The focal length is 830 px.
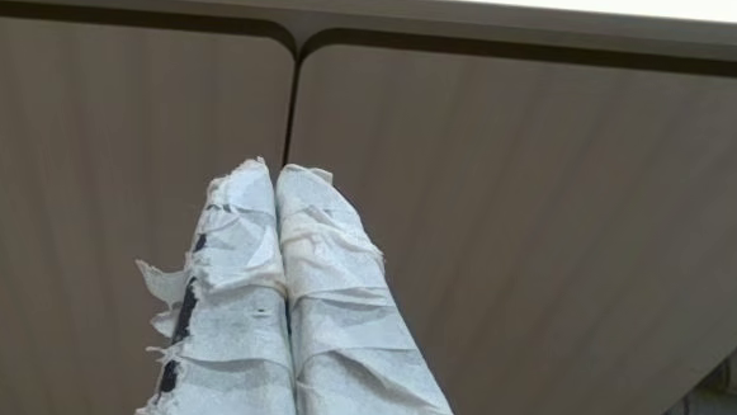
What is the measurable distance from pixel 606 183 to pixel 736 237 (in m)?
0.119

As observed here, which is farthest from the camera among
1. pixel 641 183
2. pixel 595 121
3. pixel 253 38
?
pixel 641 183

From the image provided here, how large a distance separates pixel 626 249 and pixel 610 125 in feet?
0.472

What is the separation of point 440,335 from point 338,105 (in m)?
0.313

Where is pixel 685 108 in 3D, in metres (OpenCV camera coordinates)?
(0.190, -0.060, 0.561)

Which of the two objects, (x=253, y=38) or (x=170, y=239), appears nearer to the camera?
(x=253, y=38)

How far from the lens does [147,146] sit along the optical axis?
22.90 inches

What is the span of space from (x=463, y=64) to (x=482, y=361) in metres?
0.387

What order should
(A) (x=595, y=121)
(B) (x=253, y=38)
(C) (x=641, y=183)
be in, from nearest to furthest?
1. (B) (x=253, y=38)
2. (A) (x=595, y=121)
3. (C) (x=641, y=183)

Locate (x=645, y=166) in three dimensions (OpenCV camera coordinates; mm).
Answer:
(181, -27, 605)

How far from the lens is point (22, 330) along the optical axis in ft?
2.637

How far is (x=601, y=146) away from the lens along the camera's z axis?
1.930ft

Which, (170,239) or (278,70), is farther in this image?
(170,239)

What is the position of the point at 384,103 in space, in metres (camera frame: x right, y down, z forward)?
(0.008, -0.068, 0.553)

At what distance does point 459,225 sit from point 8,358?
0.523 meters

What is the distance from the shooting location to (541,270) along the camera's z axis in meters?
0.705

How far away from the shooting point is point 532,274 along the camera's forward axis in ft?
2.337

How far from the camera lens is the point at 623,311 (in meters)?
0.753

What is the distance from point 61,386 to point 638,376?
0.612 metres

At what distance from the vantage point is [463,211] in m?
0.645

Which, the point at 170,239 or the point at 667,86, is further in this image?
the point at 170,239

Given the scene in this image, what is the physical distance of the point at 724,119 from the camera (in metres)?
0.570

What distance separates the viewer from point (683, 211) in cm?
64.3
